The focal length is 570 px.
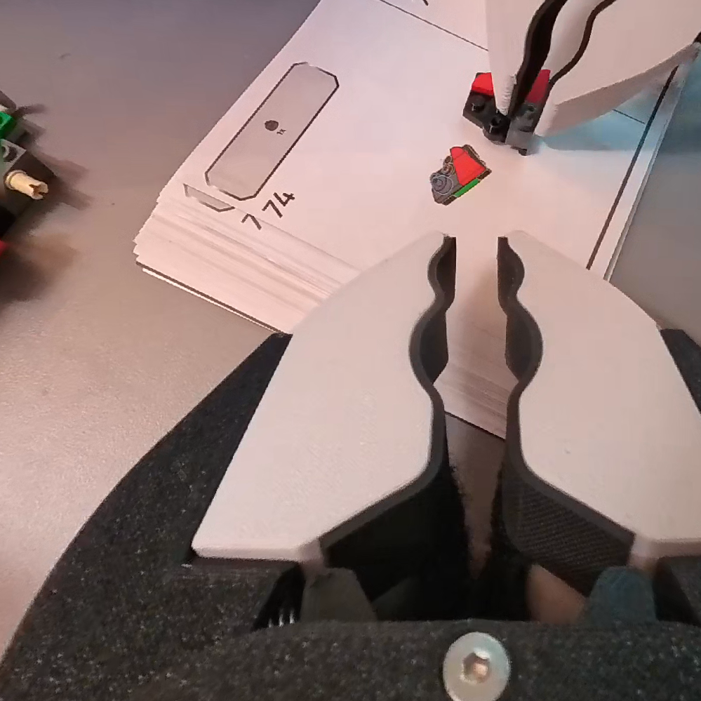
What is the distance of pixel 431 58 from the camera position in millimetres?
182

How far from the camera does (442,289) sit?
110mm

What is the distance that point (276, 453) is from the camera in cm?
8.1

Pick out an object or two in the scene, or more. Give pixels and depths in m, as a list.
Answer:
- booklet (387, 114): 0.180 m

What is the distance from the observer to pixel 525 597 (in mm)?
144

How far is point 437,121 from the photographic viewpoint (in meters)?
0.177

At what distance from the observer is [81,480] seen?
0.168 meters

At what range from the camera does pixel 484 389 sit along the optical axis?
15.9 cm

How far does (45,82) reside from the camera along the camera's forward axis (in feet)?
0.640
